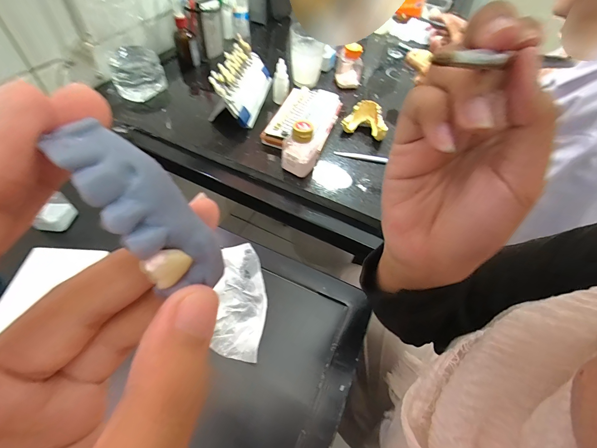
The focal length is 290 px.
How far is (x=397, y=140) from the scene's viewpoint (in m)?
0.145

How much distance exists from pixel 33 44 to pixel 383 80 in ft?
1.980

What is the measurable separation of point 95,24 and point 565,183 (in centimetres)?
72.6

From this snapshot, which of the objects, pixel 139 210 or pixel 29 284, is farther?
pixel 29 284

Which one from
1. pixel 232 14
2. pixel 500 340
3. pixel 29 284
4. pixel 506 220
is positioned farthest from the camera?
pixel 232 14

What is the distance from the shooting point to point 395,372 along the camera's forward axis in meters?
0.446

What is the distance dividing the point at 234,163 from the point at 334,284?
232 mm

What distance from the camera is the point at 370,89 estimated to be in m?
0.598

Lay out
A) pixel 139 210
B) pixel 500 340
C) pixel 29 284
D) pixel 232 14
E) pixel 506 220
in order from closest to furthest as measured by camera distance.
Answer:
1. pixel 139 210
2. pixel 506 220
3. pixel 500 340
4. pixel 29 284
5. pixel 232 14

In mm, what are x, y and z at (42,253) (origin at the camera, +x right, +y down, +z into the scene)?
(-321, 37, 363)

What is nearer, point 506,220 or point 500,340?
point 506,220

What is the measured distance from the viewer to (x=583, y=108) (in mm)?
371

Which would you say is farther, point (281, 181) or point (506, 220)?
point (281, 181)

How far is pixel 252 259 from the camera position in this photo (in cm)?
41.0

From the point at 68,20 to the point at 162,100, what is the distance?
18.4 cm

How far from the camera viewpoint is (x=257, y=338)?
0.339 meters

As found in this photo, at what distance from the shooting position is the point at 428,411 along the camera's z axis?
0.191 metres

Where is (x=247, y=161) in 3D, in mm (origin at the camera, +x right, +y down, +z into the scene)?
(-78, -95, 436)

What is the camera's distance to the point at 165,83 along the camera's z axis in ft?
1.810

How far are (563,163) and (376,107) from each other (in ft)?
0.886

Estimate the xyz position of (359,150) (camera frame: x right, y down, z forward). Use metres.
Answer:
(0.099, -0.120, 0.470)

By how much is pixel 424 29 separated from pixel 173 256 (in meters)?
0.872

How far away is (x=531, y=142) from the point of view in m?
0.116
